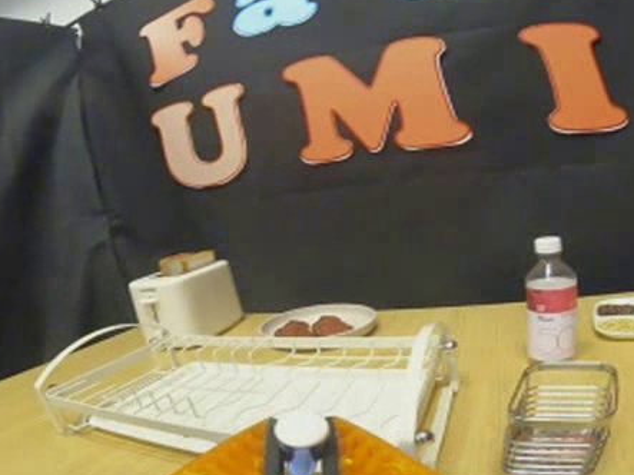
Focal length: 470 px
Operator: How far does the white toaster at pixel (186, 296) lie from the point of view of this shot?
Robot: 74.2 centimeters
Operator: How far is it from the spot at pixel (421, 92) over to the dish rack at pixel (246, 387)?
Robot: 72.5 centimeters
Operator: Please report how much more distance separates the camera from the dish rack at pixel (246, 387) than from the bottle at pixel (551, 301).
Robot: 8.5 centimeters
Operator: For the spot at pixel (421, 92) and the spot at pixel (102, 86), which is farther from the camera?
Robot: The spot at pixel (102, 86)
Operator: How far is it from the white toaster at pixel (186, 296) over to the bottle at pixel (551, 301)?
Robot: 55.3 centimeters
